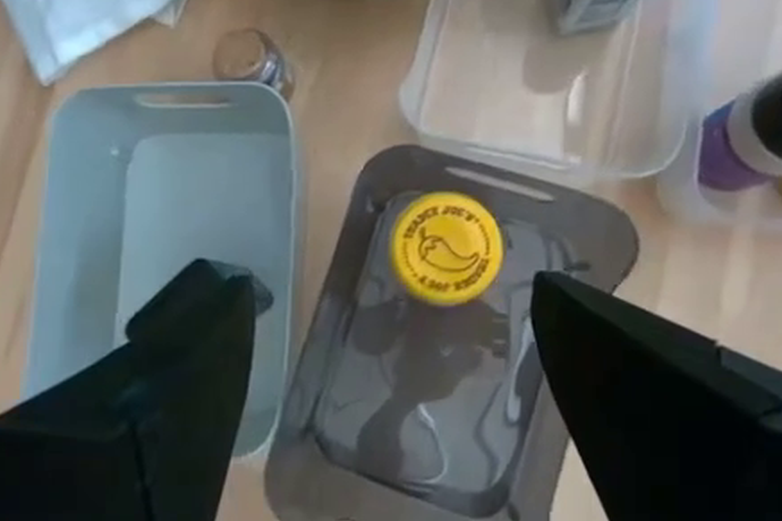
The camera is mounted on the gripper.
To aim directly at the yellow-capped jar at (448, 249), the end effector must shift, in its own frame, down.
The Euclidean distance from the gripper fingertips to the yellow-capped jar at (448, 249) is 151 mm.
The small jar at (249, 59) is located 261 mm from the end effector's fingertips.
